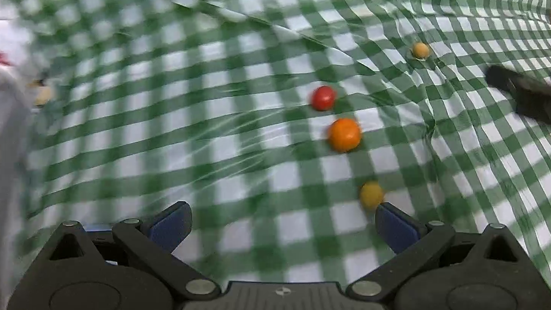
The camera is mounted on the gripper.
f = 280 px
Query: Can you estimate how wide the red fruit near (323,97) actually is?
A: 4.7 cm
B: 1.9 cm
C: 3.0 cm
Result: C
Query: For the small yellow fruit near (372,193) and the red fruit near (323,97), whose distance to the camera is larger?
A: the red fruit
B: the small yellow fruit
Result: A
Query: Based on this photo, what's the distance between the green checked cloth near (188,15) and the red fruit near (323,97)?
A: 91.6 cm
B: 48.3 cm
C: 173.5 cm
D: 25.5 cm
Result: D
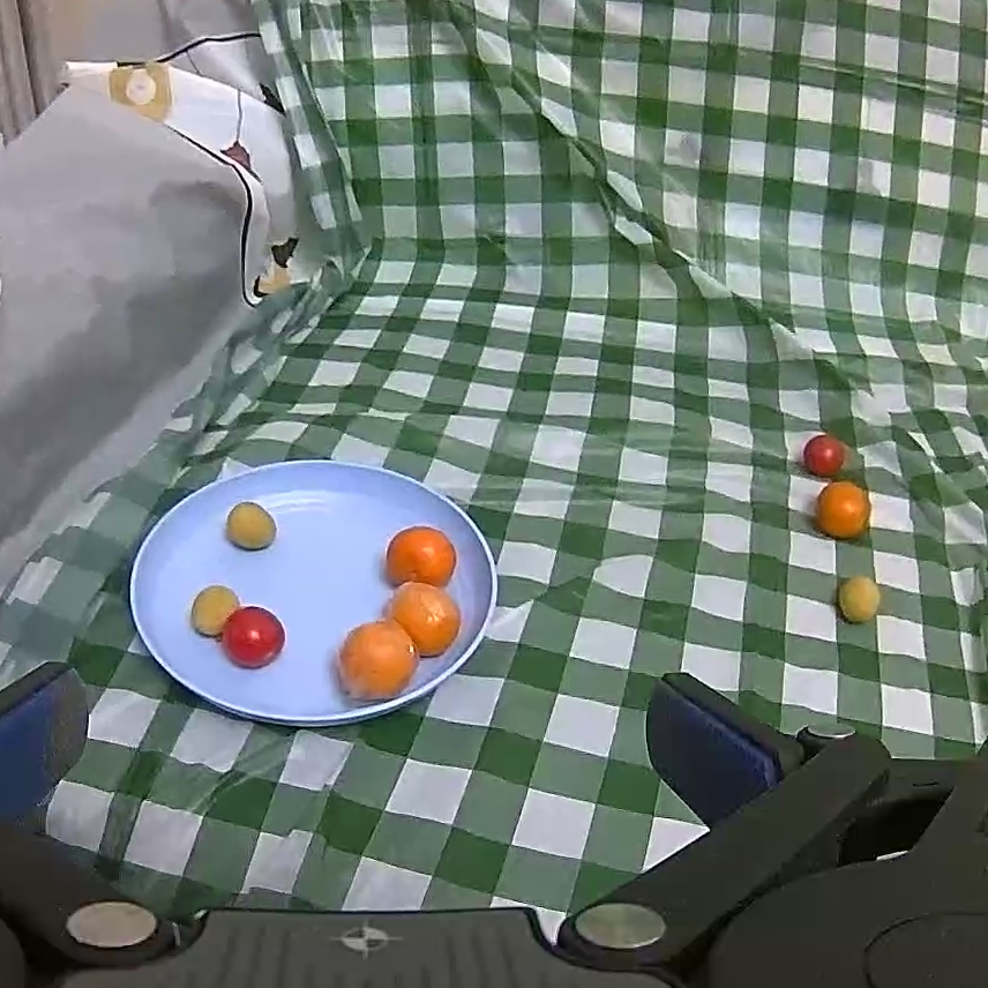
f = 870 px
Query: Can you estimate how wide the plate near (320,576) actually is?
A: 41.5 cm
B: 9.3 cm
C: 19.6 cm
D: 87.8 cm
Result: C
Query: For the small yellow fruit near (249,524) and the red fruit near (249,634), whose distance to the camera is larger?
A: the small yellow fruit
B: the red fruit
Result: A
Query: Based on this photo, what's the distance between the orange fruit near (423,613) and the small yellow fruit near (249,524)?
A: 20.3 cm
B: 12.2 cm
C: 33.8 cm
D: 7.3 cm
Result: B
